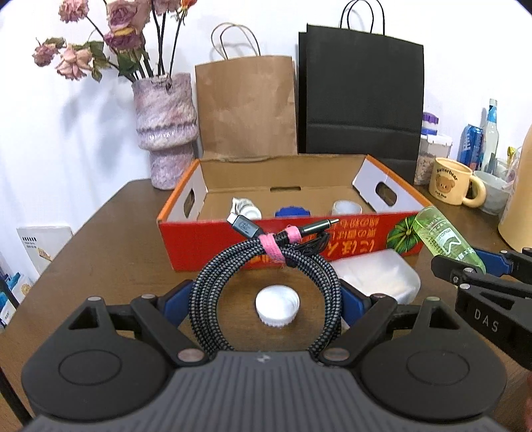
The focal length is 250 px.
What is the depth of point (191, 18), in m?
0.404
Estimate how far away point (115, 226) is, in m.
0.382
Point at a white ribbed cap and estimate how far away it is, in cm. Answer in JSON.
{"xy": [276, 302], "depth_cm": 22.4}
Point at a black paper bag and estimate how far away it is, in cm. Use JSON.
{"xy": [361, 81], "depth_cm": 39.2}
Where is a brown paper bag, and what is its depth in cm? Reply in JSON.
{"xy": [246, 105], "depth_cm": 46.2}
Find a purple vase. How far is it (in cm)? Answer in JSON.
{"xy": [167, 117], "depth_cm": 41.7}
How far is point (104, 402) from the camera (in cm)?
3.4
